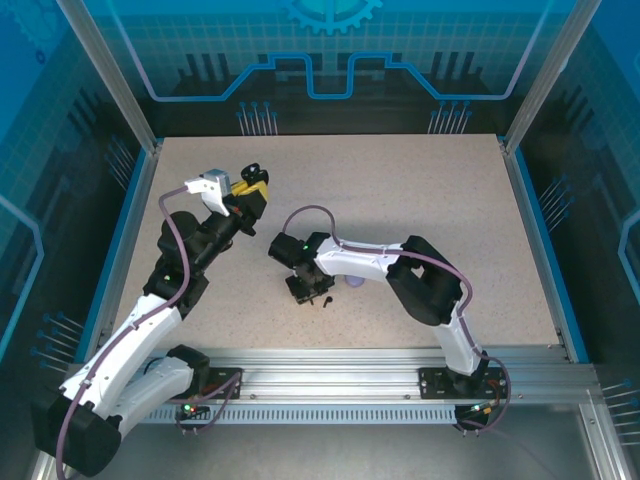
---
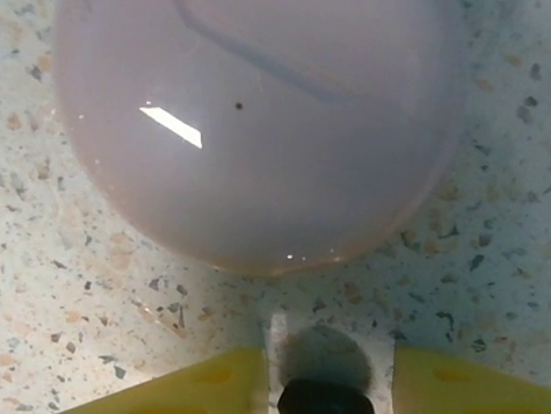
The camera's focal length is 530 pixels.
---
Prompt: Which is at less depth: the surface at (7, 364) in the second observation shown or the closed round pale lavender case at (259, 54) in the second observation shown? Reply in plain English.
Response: The closed round pale lavender case at (259, 54) in the second observation shown is closer.

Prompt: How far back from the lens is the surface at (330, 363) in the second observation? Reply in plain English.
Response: Its depth is about 9.4 cm.

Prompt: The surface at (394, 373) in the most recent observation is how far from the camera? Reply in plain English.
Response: Close to 9.2 cm.

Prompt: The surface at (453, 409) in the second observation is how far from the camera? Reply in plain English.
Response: The surface at (453, 409) in the second observation sits about 6.8 cm away.

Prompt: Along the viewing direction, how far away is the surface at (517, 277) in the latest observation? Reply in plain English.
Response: I'd say 8.2 cm.

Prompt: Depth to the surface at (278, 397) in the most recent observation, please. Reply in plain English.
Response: I'd say 9.9 cm.

